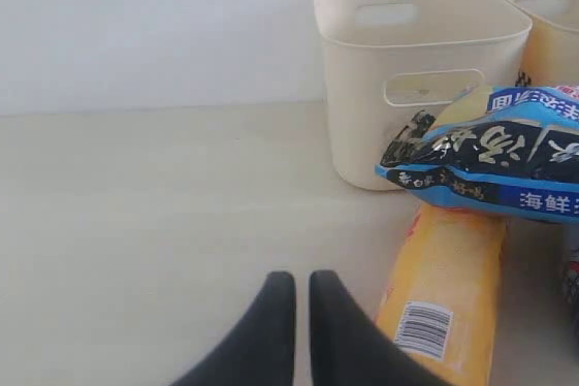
> Say how far the tool tip is from the yellow tube @ (445, 276). Use a full sentence.
The Euclidean distance from the gripper fingertips to the yellow tube @ (445, 276) is 178 mm.
